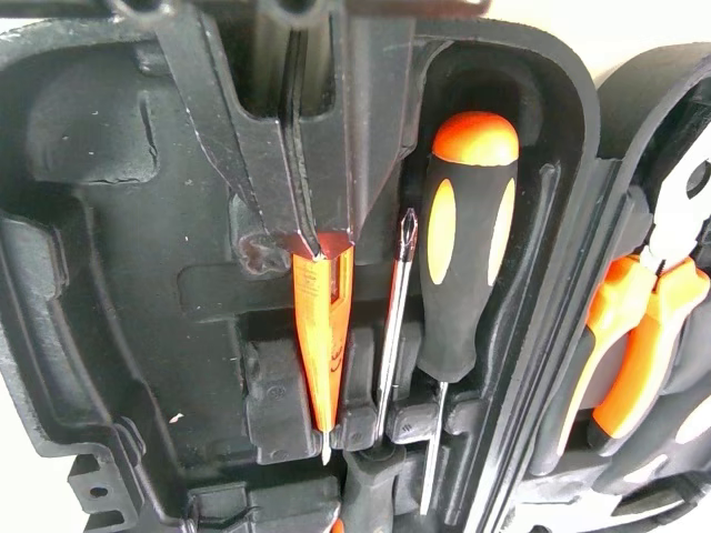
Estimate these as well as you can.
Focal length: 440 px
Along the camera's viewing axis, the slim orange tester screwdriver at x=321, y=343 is 4.9 in out.
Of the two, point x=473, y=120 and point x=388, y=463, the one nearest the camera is point x=473, y=120.
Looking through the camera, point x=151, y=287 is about 4.9 in away.
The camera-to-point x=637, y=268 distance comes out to 5.4 in.
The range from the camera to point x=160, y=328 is 5.2 in.
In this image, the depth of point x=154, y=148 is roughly 4.2 in.
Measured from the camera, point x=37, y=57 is 3.0 in away.
